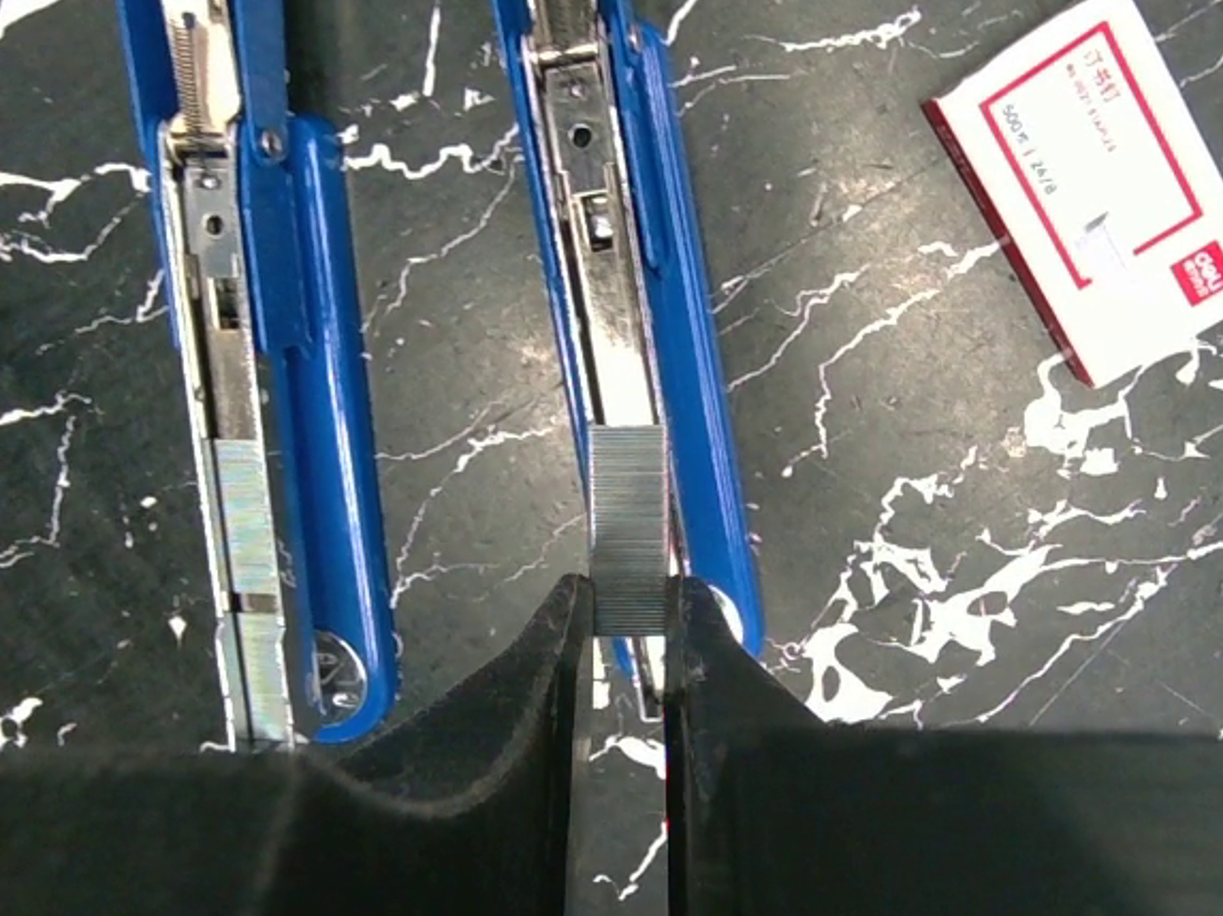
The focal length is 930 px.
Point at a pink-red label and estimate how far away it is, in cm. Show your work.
Location: (1098, 178)
Opposite edges: (1019, 39), (1192, 341)
Size in the image = √((1192 - 1019)² + (341 - 39)²) = 348 px
Real size ≈ 6.9 cm
Depth = focal length · real size / size in the image = 930 · 6.9 / 348 = 18.4 cm
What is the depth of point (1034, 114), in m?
0.176
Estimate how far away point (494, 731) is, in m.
0.083
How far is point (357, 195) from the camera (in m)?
0.204
